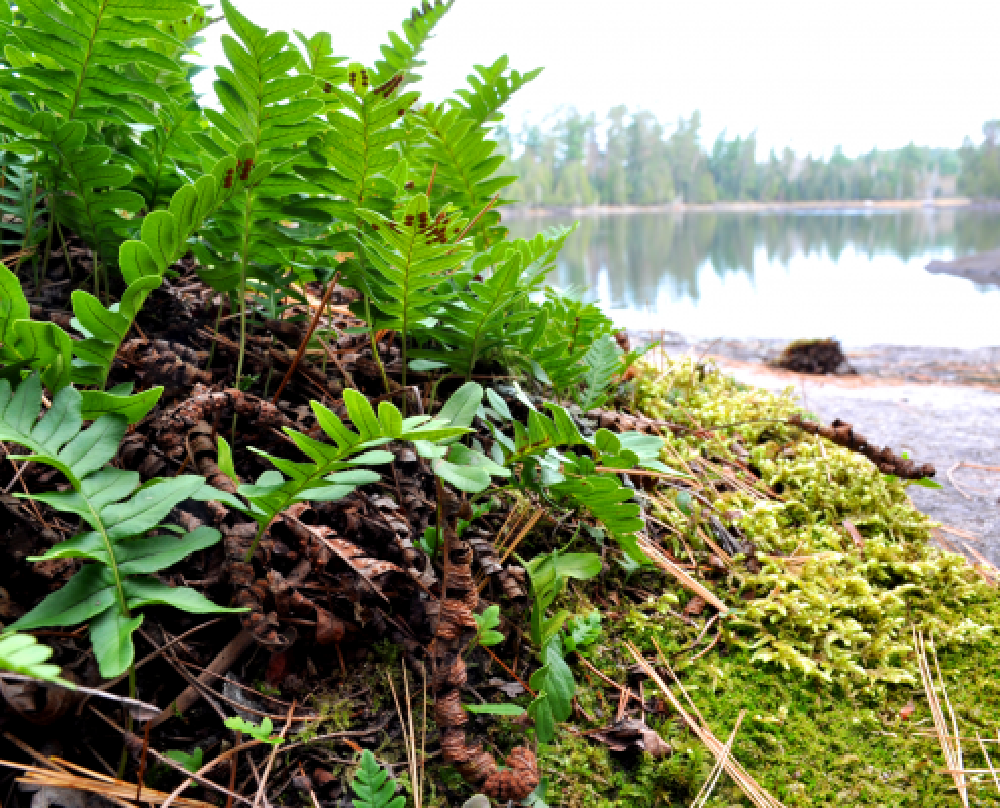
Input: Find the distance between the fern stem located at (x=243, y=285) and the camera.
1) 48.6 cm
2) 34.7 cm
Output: 2
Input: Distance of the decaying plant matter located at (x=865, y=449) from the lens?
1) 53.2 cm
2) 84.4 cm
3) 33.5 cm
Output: 1
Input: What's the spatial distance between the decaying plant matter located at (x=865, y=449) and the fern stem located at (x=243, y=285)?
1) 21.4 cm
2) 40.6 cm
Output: 2
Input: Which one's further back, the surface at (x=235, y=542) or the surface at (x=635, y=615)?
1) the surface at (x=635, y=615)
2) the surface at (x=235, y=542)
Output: 1
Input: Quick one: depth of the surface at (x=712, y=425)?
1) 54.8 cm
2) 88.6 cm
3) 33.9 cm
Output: 1
